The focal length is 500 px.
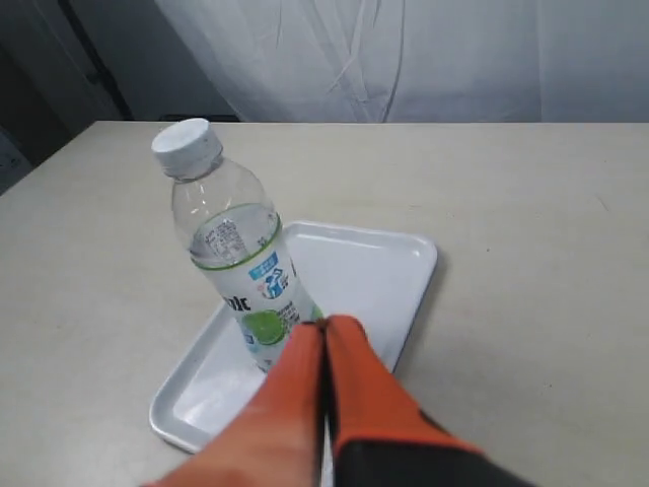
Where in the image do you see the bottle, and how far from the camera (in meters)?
[235,254], 0.346 meters

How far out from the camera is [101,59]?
1057 millimetres

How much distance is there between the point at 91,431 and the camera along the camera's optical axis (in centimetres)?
45.5

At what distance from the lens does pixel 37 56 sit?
1.157m

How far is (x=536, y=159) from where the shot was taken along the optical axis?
56.6 cm

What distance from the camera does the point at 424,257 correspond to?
49.9cm

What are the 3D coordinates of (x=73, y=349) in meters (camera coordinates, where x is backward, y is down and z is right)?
(-0.542, 0.135, -0.268)

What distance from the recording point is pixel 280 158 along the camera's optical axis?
28.66 inches

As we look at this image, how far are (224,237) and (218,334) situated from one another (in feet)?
0.629

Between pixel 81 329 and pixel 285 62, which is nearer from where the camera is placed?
pixel 81 329

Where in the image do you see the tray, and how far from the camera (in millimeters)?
(390, 269), 501 millimeters

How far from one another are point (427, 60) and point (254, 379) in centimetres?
49.0

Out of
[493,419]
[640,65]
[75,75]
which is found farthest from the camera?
[75,75]

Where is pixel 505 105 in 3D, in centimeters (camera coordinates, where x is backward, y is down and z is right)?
(-68.7, -16.2, 24.9)

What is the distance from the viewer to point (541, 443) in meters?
0.343

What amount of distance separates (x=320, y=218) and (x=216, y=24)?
0.446 meters

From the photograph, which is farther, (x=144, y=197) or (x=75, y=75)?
(x=75, y=75)

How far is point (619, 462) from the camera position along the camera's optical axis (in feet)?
1.055

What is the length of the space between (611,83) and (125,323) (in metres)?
0.626
